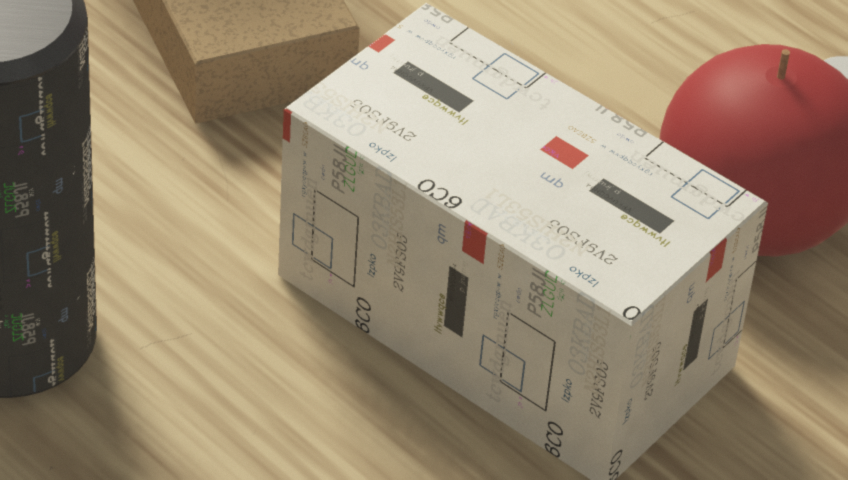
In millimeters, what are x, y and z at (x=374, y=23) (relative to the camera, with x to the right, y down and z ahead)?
(-17, -74, 1001)

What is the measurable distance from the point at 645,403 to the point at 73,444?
169mm

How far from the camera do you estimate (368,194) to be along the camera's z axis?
0.858 m

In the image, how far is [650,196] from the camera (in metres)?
0.846

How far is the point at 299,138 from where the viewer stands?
2.841ft

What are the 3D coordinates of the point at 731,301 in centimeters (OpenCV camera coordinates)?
(9.1, 1.8, 86.6)

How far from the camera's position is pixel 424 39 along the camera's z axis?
2.913 ft

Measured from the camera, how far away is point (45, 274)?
0.836m

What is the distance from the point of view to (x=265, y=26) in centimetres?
95.5

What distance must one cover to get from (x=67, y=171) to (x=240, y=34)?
0.150 m

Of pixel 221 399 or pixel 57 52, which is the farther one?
pixel 221 399

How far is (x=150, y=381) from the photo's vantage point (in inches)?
34.66

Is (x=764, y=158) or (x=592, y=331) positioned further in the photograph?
(x=764, y=158)

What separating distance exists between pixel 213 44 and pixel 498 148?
0.437 ft

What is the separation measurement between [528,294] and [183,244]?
13.8 cm

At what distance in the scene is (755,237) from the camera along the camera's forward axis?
854mm
